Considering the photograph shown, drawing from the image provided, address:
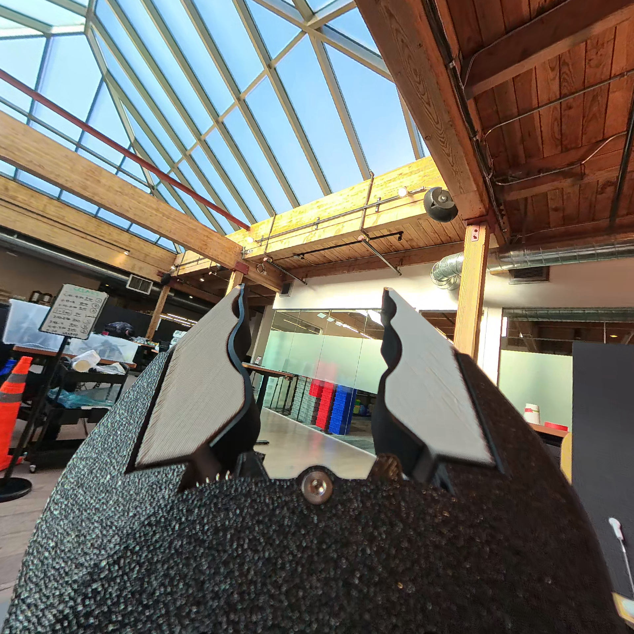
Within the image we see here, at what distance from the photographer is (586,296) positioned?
3029mm

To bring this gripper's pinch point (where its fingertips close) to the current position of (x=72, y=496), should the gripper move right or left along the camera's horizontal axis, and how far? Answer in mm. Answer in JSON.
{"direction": "left", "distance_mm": 49}

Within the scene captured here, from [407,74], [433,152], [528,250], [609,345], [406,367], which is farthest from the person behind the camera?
[528,250]

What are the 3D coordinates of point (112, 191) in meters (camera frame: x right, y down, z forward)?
(-3.375, -2.078, 4.388)

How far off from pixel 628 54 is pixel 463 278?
1.72m

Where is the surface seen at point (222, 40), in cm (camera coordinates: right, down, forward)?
(-142.2, -414.6, 398.3)

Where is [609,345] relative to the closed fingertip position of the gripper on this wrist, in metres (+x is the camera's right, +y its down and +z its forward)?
(0.595, 0.073, 0.389)

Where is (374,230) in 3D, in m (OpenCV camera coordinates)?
(0.814, -1.228, 3.781)

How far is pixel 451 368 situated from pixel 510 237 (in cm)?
437.7

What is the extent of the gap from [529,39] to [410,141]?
1.98m

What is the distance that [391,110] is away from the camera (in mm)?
3482

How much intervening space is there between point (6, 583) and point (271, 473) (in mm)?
1825

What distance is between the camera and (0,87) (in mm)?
4829

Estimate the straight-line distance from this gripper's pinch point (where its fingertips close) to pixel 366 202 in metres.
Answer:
4.21

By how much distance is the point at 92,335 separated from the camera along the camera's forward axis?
2.21 meters

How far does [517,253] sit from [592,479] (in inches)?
119.43

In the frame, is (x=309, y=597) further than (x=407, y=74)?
No

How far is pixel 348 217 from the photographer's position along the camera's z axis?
4.12 metres

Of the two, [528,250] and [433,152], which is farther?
[528,250]

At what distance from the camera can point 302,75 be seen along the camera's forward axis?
3.75 metres

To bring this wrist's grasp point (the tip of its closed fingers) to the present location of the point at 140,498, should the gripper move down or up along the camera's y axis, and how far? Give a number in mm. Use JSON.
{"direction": "down", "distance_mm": 51}

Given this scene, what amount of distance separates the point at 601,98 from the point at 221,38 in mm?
4797

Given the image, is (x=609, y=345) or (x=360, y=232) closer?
(x=609, y=345)

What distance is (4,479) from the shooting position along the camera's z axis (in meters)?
1.50

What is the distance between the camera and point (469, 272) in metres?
2.65

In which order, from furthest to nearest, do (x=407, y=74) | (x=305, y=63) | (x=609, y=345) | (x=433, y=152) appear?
(x=305, y=63) → (x=433, y=152) → (x=407, y=74) → (x=609, y=345)

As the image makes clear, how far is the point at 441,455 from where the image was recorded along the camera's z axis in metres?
0.06
